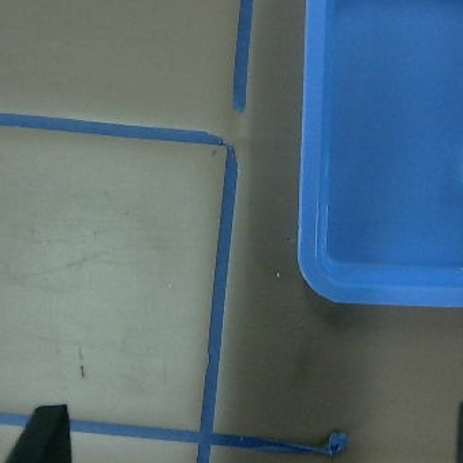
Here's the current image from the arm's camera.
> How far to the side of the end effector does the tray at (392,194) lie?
12.1 centimeters to the right.
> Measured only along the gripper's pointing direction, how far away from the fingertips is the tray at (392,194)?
33.6 centimeters.
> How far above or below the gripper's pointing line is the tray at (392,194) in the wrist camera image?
1.1 centimeters up.
